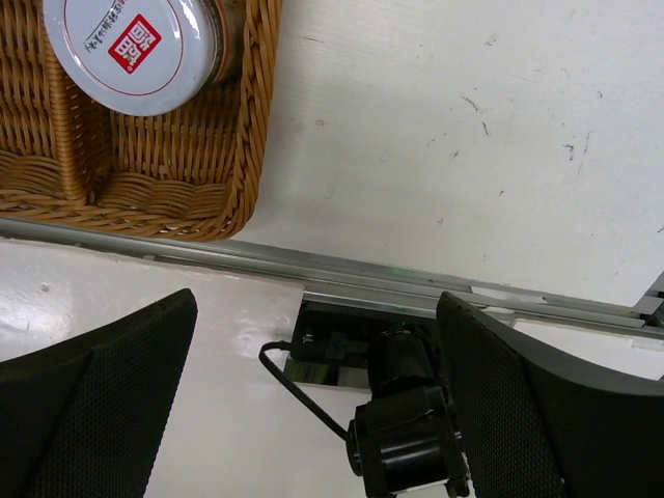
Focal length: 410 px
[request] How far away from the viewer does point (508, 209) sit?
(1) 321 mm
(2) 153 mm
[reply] 1
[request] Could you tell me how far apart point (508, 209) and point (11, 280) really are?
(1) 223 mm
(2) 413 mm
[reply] 2
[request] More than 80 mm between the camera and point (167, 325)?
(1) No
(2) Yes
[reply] 2
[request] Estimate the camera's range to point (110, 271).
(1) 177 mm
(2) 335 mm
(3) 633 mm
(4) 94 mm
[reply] 2
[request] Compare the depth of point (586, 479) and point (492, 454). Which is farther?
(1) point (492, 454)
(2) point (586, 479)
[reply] 1
